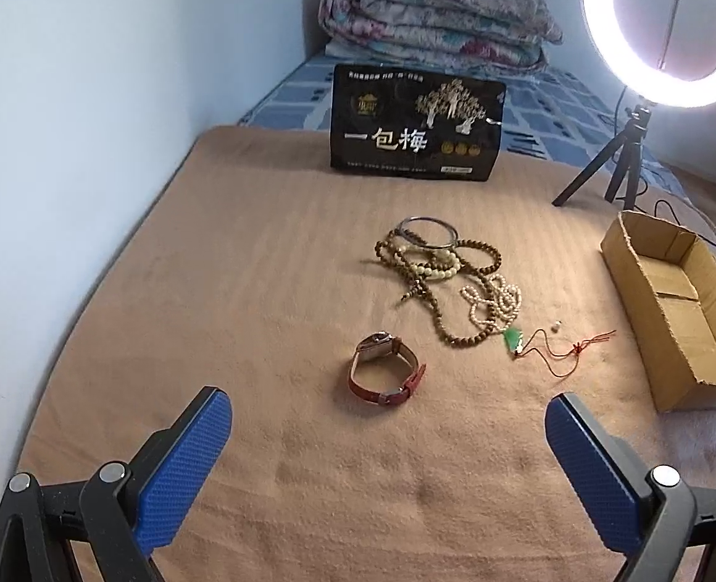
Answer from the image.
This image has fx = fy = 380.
What's the camera's distance to the open cardboard box seen at (685,316)? Use mm. Answer: 351 millimeters
Is pixel (615,65) at less than 100 millimeters from the camera? (yes/no) Answer: no
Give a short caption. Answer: Jewelry and a watch on a bed
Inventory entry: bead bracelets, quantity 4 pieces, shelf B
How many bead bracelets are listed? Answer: The entry lists 4 pieces.
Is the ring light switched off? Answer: No, it's lit.
Which one is deeper in the image, pixel (661,159) or the tripod seen at (631,147)? Answer: pixel (661,159)
The red-strapped watch seen at (386,375) from the tan blanket seen at (321,513), distance? Use mm. Answer: 127 millimeters
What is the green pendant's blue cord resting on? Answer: The cord is red; it's on the tan blanket.
